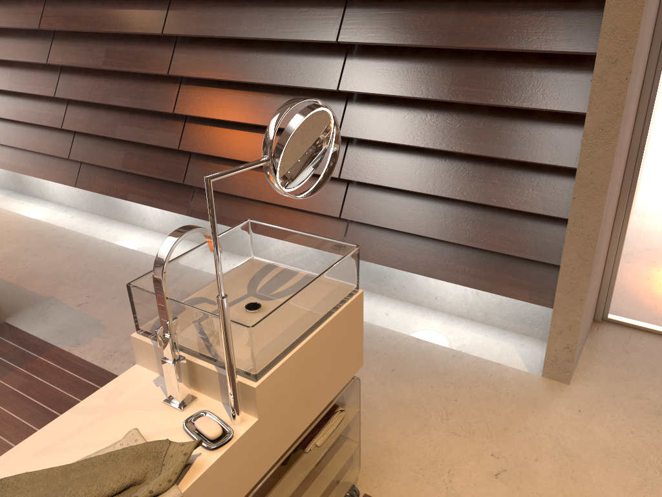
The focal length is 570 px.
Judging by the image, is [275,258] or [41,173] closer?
[275,258]

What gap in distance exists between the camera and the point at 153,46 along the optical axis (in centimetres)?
291

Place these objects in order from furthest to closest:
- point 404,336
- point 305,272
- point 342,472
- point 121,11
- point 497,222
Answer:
point 121,11, point 404,336, point 497,222, point 342,472, point 305,272

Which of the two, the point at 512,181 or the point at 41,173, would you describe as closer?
the point at 512,181

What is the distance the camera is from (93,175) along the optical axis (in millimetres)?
3570

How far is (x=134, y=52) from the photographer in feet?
9.75

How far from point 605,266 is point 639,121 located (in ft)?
1.99

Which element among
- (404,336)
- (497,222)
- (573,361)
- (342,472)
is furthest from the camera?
(404,336)

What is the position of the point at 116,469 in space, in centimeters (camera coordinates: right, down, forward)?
(-36, 37, 97)

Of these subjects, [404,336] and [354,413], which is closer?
[354,413]

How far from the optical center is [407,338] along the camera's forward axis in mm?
2416

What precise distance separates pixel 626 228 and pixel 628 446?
887 millimetres

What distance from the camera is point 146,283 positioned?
4.11 feet

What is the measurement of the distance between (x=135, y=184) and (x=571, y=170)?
7.93ft

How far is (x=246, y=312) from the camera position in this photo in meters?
1.31

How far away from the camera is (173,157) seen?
3.14 meters

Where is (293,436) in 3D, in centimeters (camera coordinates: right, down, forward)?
(-8, 42, 127)

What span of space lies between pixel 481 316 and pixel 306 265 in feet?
4.61

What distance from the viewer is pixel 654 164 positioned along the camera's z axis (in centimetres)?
217

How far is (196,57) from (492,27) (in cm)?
144

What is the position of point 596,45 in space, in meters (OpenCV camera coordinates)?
(0.84, -0.64, 1.82)

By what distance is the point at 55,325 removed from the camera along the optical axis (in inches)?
101

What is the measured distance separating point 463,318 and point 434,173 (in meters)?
0.75
